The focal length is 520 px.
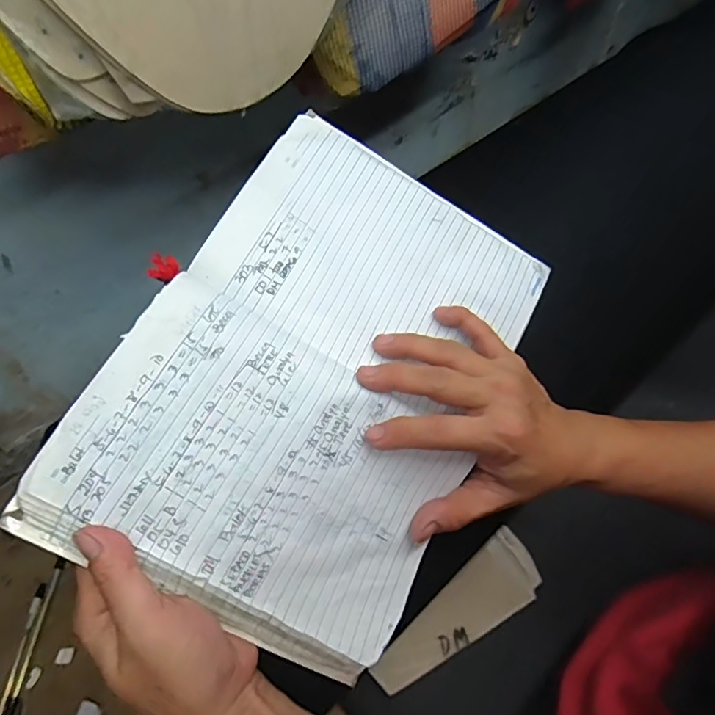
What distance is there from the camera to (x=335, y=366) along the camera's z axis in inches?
11.64

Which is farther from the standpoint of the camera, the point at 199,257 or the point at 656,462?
the point at 656,462

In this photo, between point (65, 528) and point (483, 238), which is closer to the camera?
point (65, 528)

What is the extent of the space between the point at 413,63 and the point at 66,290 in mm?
375

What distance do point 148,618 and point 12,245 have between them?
0.352 metres

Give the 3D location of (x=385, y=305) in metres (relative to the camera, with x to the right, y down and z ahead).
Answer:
(0.018, -0.032, 0.319)

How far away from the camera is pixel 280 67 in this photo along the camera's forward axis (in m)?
0.307

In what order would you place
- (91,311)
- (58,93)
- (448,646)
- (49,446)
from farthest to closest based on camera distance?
(91,311)
(448,646)
(58,93)
(49,446)

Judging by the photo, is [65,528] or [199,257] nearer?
[65,528]

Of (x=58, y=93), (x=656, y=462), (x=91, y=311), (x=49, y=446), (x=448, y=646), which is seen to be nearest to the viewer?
(x=49, y=446)

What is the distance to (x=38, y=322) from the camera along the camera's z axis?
487 millimetres

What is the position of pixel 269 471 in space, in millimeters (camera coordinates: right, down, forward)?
(-45, 58, 269)

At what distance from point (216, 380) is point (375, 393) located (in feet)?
0.287

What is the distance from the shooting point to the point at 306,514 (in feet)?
0.902

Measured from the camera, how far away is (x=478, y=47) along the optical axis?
2.185ft

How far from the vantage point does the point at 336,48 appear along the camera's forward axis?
1.272ft

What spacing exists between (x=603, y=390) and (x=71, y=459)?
3.359 ft

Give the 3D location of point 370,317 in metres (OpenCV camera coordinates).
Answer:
(0.008, -0.025, 0.314)

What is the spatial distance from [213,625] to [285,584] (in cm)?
3.9

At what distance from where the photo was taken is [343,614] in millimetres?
276

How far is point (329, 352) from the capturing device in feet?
0.978

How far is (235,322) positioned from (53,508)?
0.380 feet

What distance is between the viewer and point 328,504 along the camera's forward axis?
28.1cm
